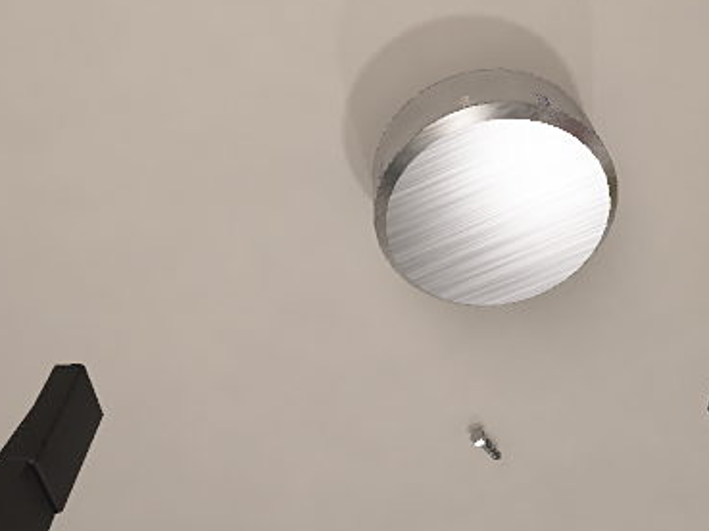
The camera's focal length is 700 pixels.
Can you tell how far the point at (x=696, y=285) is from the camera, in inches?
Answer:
It's 11.9 inches away.
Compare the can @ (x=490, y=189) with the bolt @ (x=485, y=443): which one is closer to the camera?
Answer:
the can
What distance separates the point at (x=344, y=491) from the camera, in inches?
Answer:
It's 15.4 inches away.
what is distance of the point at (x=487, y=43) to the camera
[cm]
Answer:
Around 23.6 centimeters.
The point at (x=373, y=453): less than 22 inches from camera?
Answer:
yes
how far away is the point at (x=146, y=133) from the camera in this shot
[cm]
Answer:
It's roughly 25.8 centimeters from the lens.
